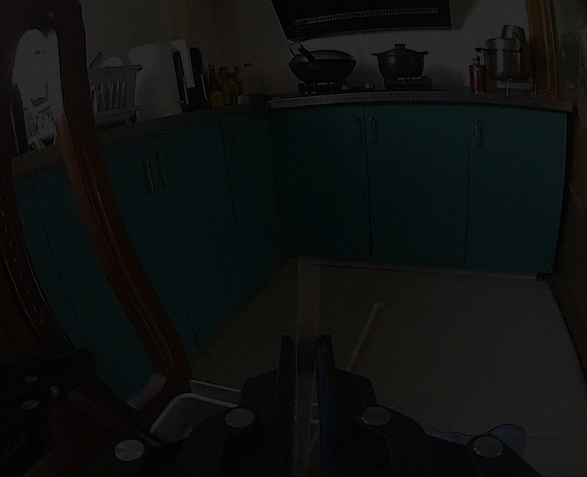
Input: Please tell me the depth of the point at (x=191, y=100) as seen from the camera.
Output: 1.19 meters
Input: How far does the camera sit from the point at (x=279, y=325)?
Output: 1.34 meters
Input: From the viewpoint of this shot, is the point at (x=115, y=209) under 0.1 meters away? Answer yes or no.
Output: No
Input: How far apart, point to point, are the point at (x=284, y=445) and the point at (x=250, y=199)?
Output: 1.43 meters
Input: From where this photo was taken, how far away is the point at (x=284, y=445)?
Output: 0.07 meters
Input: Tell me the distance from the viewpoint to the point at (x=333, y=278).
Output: 1.65 meters
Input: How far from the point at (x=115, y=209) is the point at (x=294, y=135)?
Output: 1.30 meters
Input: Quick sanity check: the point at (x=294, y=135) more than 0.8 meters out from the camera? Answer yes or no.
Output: Yes
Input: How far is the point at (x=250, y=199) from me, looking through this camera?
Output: 1.48 meters
